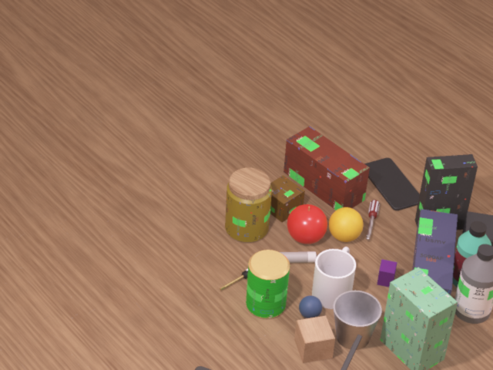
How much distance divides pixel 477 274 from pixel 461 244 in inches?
3.77

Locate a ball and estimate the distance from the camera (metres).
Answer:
[346, 224], 2.426 metres

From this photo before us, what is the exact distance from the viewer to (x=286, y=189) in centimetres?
250.0

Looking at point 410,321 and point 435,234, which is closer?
point 410,321

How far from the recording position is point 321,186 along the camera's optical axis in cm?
253.7

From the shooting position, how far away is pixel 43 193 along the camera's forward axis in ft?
8.312

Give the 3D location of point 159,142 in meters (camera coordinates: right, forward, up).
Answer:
(-0.182, 2.666, 0.088)

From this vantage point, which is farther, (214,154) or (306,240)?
(214,154)

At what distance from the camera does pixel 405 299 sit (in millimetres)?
2167

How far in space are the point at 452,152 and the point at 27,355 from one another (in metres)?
1.012

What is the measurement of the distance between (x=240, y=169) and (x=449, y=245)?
0.419m

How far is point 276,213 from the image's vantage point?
250.1 centimetres

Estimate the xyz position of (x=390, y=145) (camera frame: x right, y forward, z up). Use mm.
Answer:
(307, 2695, 84)

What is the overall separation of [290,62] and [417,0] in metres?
0.419

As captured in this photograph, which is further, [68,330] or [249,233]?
[249,233]

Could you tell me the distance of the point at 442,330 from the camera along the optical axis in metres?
2.186

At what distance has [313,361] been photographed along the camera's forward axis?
2.243 metres

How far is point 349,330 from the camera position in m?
2.222

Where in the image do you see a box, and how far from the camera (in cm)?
[326, 169], 249.9 cm
